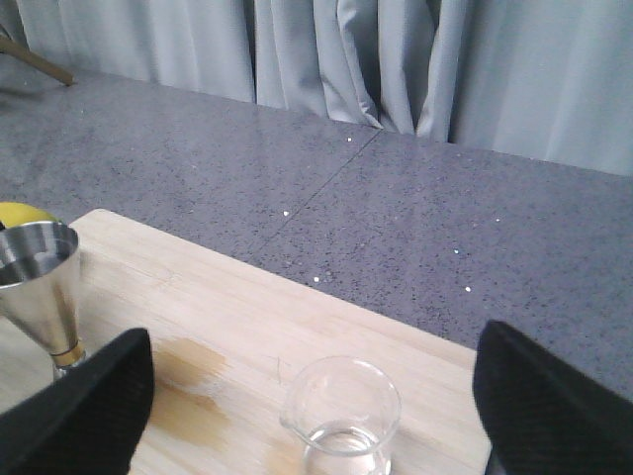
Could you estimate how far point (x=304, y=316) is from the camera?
Around 337 millimeters
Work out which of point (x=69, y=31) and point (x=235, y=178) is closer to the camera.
Point (x=235, y=178)
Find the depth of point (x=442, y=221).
Around 463 millimeters
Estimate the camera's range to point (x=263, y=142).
Around 611 millimeters
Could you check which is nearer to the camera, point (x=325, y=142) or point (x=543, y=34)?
Point (x=543, y=34)
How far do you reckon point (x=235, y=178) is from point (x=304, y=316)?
Around 242 millimeters
